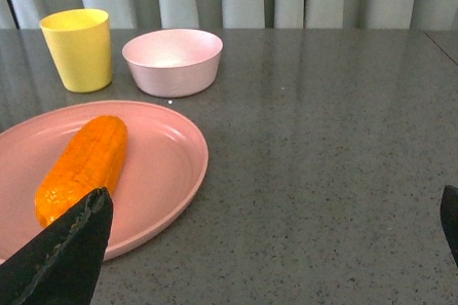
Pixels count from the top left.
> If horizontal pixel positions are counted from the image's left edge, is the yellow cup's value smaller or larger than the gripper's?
Smaller
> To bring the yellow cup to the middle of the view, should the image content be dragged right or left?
Right
